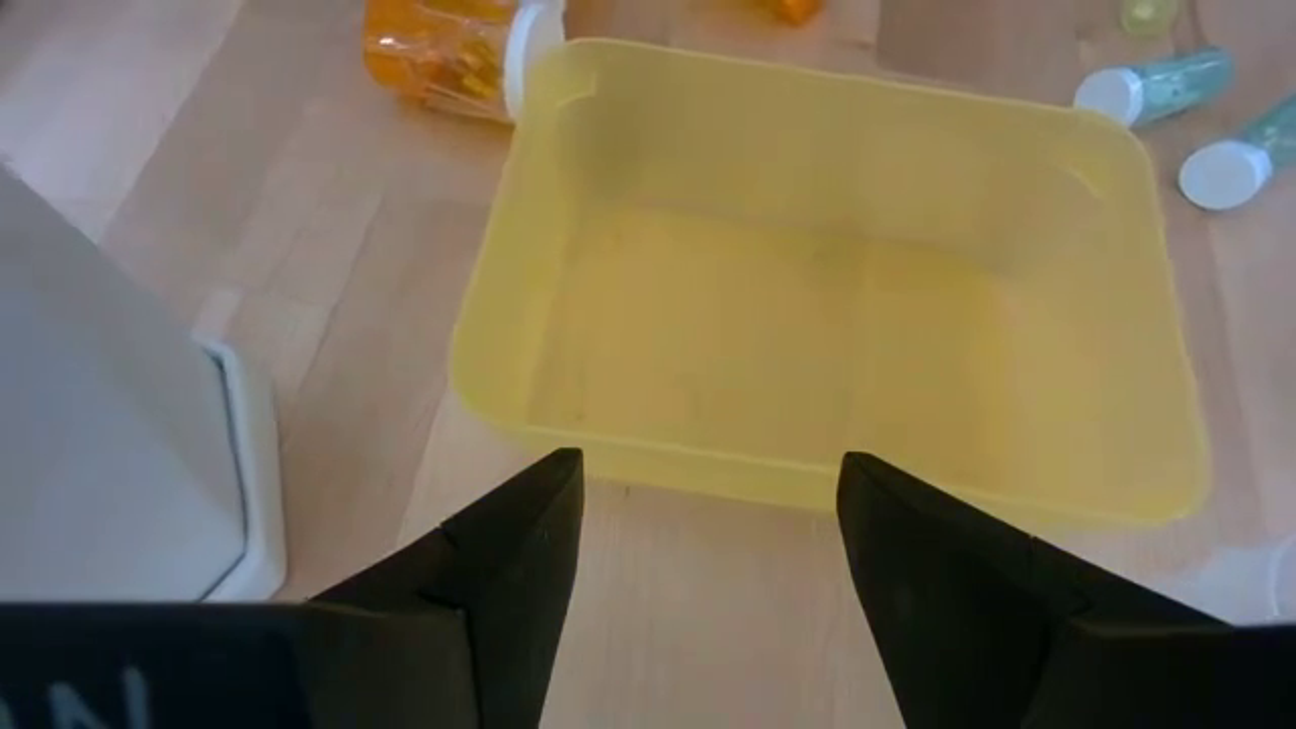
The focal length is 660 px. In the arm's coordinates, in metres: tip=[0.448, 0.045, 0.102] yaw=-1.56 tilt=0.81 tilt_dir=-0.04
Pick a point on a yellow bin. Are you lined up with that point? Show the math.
Yellow bin: pixel (831, 304)
Where the gripper would land, going straight down: (670, 583)
Error right in the picture: about 0.062 m
Error up in the picture: about 0.100 m
Picture right, in the arm's axes = (cos(yaw), sin(yaw)) = (cos(-1.56), sin(-1.56)) = (0.011, -1.000)
Picture up, in the arm's axes = (-sin(yaw), cos(yaw)) = (1.000, 0.011)
Move = error right * picture right + error up * picture up = 0.062 * (0.011, -1.000) + 0.100 * (1.000, 0.011) = (0.101, -0.061) m
Goal = tip + move = (0.448, 0.045) + (0.101, -0.061) = (0.549, -0.016) m
Length of the move = sqrt(0.101^2 + (-0.061)^2) = 0.118 m
Lined up (within 0.02 m)? 0.118 >= 0.02, so no
